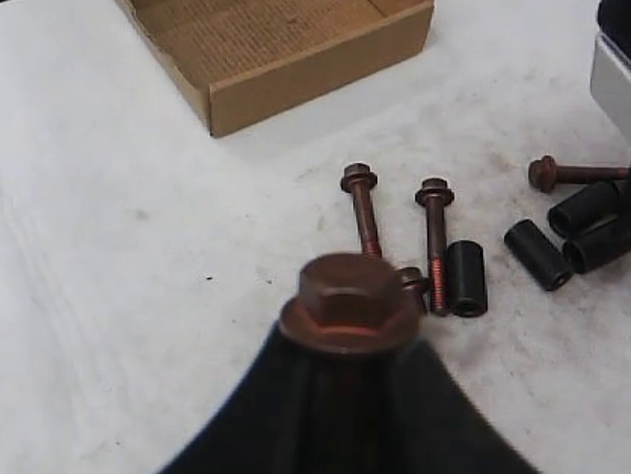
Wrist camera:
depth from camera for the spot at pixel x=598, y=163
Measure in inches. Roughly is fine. ~16 inches
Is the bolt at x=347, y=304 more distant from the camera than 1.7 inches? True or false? True
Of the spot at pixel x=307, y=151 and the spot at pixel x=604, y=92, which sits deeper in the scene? The spot at pixel x=307, y=151
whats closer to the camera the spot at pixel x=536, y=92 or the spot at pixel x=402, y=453 The spot at pixel x=402, y=453
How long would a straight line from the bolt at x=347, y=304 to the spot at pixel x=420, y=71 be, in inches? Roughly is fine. ~15 inches
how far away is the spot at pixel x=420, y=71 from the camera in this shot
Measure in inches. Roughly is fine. ~18 inches
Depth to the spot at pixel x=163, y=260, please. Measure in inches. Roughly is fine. ~15 inches
